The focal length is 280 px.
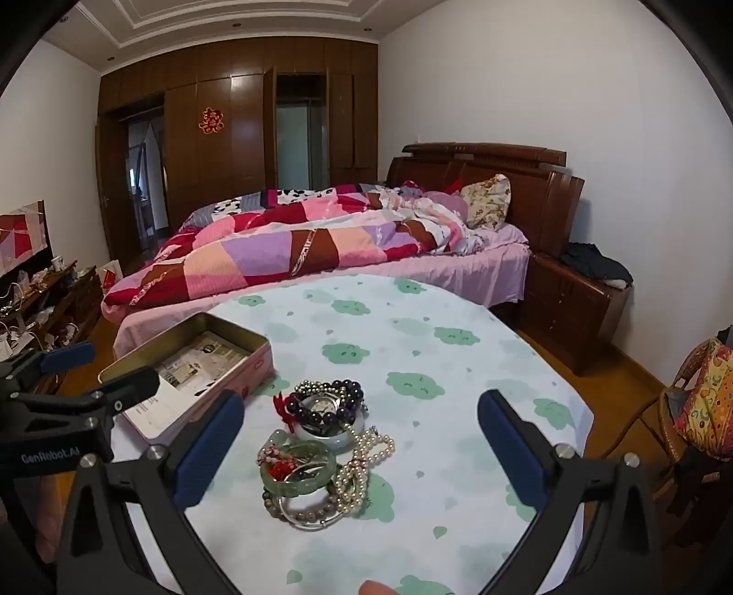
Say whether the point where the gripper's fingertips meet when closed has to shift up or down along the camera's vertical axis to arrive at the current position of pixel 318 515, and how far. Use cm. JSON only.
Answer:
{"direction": "down", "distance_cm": 13.0}

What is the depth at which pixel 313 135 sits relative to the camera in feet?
10.903

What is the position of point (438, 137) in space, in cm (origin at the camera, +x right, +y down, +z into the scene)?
(75.7, -164.0, 218.4)

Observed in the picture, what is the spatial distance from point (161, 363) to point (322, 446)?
0.275 metres

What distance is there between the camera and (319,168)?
129.90 inches

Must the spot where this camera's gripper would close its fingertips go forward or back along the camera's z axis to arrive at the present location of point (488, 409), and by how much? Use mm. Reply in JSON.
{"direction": "back", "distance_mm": 35}

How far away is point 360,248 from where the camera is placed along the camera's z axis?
107.9 centimetres

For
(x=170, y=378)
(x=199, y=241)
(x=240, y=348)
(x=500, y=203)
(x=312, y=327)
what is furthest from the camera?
(x=500, y=203)

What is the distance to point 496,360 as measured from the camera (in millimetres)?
350

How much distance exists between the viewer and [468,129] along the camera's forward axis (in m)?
1.820

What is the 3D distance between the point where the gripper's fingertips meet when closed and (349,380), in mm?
185

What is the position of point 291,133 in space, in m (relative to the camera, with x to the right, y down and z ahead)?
(-0.958, -2.580, 3.382)

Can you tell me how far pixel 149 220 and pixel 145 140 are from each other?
1.347 meters

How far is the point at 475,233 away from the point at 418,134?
1.845 metres

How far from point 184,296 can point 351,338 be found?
70.6 centimetres

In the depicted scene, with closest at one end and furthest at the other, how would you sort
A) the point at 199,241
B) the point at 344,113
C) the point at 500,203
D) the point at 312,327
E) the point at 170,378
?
the point at 170,378
the point at 312,327
the point at 199,241
the point at 500,203
the point at 344,113

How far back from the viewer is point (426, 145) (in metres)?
2.203

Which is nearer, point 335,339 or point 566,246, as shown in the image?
point 335,339

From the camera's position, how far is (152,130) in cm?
264.8

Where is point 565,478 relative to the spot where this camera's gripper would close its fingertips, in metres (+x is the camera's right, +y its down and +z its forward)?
(0.054, 0.008, -0.080)

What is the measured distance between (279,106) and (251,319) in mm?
4044

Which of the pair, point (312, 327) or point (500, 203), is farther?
point (500, 203)

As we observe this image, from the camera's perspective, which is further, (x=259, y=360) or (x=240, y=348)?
(x=240, y=348)

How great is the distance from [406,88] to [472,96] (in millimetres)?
1099

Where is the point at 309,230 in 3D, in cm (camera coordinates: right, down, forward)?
(-19.0, -32.5, 107.0)

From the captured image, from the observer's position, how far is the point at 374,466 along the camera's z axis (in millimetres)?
232

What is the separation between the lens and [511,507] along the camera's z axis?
0.173 m
